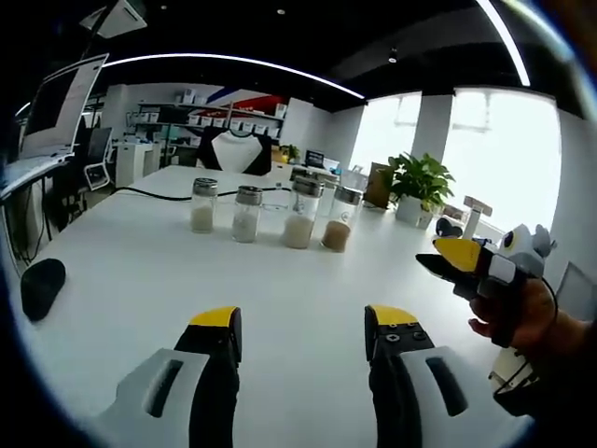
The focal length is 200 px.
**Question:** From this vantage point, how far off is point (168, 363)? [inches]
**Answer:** 1.8 inches

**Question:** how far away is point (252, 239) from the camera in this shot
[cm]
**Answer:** 32.8 centimetres

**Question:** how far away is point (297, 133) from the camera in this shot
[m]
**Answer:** 4.923 metres

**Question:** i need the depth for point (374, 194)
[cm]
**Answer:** 110.2 centimetres

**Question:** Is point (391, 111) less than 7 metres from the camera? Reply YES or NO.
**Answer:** YES

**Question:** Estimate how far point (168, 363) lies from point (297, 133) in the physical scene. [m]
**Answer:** 5.468 metres

